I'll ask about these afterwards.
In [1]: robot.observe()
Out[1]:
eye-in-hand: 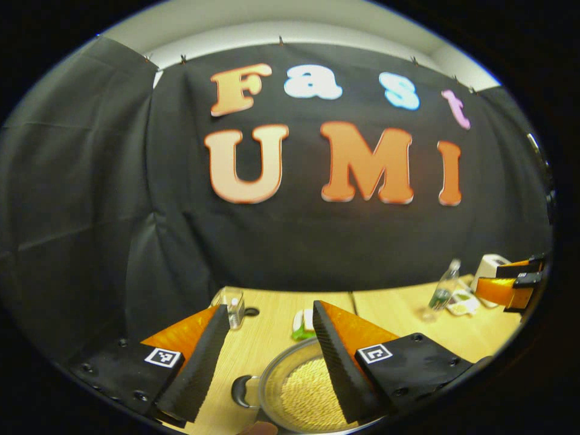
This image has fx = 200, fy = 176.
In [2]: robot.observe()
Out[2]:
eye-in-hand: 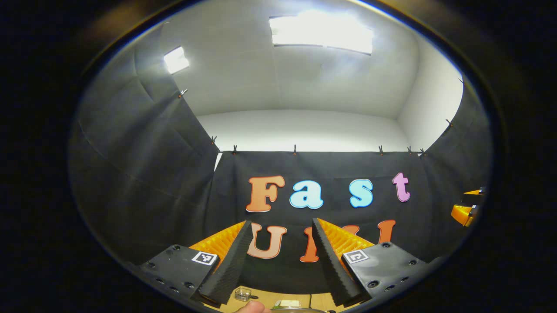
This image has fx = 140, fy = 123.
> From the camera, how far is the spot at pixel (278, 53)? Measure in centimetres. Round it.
67 cm
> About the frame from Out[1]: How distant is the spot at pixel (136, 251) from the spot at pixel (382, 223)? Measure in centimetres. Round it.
85 cm
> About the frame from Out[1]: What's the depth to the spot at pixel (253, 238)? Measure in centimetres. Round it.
57 cm
